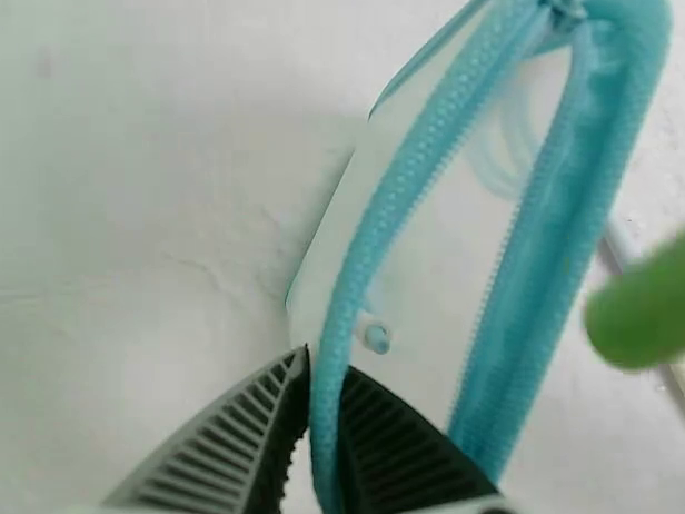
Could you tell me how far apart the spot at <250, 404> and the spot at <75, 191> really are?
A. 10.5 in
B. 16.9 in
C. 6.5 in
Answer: A
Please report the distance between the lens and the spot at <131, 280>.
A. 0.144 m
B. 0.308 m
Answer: B
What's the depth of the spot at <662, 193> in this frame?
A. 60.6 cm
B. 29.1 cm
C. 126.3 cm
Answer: B
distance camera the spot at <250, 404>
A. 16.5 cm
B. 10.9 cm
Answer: B
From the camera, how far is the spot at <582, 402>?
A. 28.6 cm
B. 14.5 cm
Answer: A
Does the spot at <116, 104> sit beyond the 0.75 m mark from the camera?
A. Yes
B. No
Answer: B
